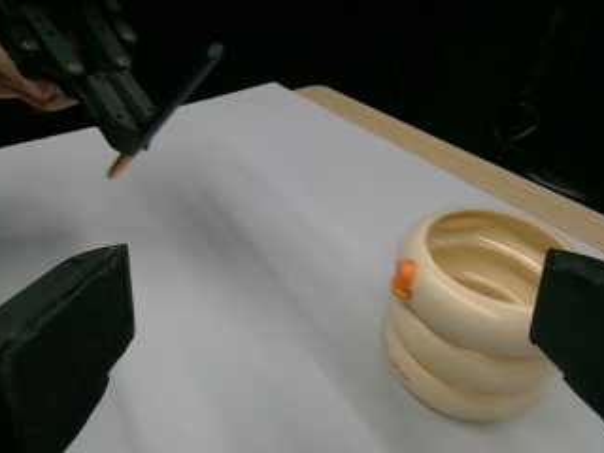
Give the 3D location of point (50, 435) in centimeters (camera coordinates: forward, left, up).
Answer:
(6.1, 3.8, -3.2)

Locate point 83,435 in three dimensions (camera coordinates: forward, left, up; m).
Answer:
(0.243, 0.132, -0.126)

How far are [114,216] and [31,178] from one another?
147 millimetres

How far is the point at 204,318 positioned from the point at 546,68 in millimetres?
1678

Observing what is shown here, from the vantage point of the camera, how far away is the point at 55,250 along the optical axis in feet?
1.226

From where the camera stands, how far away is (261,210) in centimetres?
41.8

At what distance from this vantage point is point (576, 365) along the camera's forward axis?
0.078 metres

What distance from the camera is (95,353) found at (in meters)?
0.072

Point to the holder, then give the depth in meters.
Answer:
(467, 312), 0.198 meters

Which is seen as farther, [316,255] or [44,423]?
[316,255]

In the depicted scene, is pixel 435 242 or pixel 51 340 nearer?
pixel 51 340

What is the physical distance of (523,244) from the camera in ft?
0.837

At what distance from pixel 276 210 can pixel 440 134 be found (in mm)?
1241

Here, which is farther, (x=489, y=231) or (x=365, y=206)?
(x=365, y=206)

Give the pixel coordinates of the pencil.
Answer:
[178,89]

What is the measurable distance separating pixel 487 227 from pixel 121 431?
25.8 centimetres

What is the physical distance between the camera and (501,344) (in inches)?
7.89

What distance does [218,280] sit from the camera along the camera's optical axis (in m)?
0.343

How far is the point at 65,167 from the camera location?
1.608 feet
